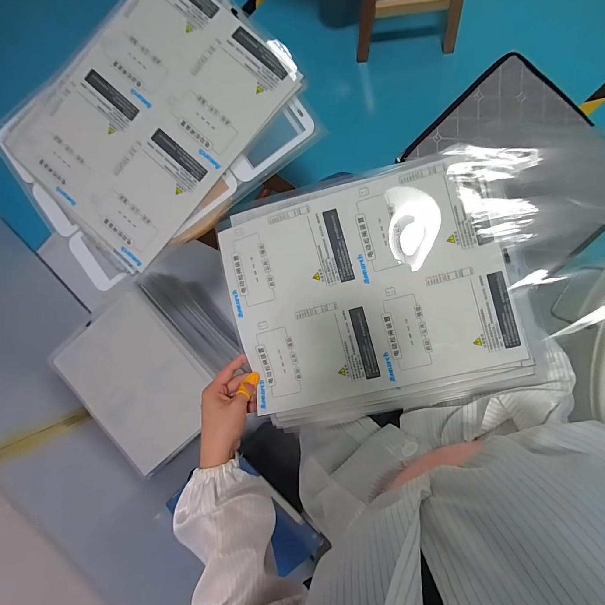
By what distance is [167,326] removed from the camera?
0.90 metres

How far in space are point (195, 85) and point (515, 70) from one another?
529mm

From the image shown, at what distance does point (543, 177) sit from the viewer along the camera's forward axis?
1.703ft

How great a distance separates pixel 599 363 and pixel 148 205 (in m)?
0.71

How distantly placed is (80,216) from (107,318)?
467mm

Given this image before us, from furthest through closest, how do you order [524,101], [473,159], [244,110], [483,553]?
[524,101], [244,110], [473,159], [483,553]

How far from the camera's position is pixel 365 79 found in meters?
1.06

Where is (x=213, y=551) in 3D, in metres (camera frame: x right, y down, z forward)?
(-0.096, 0.275, 0.384)

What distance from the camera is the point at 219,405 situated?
17.54 inches

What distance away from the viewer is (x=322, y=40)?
103.0 centimetres

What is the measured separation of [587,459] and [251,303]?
1.286ft

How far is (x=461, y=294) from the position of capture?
51.1cm

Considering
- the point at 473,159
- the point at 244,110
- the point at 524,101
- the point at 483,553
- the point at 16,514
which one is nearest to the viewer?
the point at 483,553

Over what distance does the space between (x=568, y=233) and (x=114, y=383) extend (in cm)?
107.6

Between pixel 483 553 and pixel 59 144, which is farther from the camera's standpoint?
pixel 59 144

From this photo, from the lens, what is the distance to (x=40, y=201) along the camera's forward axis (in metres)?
0.56

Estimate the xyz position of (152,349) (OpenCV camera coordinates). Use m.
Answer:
(-0.378, 0.118, 0.890)

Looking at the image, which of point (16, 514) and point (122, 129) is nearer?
point (122, 129)

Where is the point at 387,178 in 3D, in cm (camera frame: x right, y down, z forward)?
(11.3, -16.2, 41.5)

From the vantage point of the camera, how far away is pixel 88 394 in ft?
3.11

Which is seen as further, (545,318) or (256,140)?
(545,318)

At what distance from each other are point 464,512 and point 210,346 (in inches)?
32.48

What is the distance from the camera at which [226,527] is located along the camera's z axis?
1.297 feet
